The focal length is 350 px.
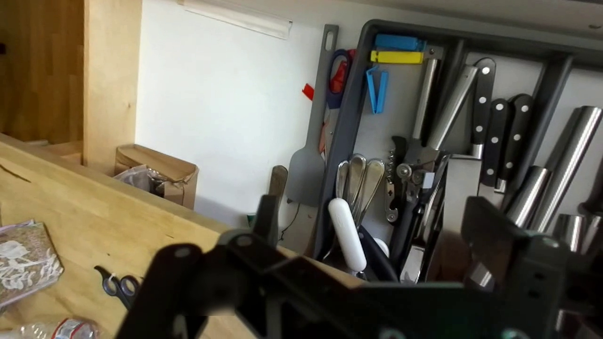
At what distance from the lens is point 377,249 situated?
19.20 inches

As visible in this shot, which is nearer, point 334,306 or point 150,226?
point 334,306

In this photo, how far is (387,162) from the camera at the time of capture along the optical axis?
47.0 centimetres

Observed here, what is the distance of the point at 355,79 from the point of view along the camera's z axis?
43.5 centimetres

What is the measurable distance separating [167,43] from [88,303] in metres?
0.420

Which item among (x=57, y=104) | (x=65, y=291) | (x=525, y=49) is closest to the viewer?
(x=525, y=49)

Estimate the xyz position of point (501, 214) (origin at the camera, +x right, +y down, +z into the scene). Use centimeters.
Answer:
(7.9, 1.7, 13.7)

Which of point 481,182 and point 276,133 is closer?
point 481,182

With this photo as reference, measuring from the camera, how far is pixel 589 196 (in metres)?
0.401

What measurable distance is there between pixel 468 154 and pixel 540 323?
388 millimetres

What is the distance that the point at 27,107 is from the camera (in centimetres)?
186.2

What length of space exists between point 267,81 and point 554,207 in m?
0.405

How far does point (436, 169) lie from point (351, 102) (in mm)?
135

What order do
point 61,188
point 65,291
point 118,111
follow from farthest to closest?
point 118,111, point 65,291, point 61,188

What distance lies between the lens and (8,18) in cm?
178.5

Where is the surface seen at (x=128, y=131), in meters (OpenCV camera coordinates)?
(-0.320, -0.073, 0.634)

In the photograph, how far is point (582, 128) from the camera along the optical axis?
1.227ft

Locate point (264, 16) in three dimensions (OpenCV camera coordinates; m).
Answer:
(-0.058, -0.226, 0.506)

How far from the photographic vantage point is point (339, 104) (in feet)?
1.550

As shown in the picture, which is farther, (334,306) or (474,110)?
(474,110)

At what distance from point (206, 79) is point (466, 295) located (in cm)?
54.8

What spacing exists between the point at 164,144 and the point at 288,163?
0.813 ft

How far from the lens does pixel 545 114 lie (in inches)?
14.83
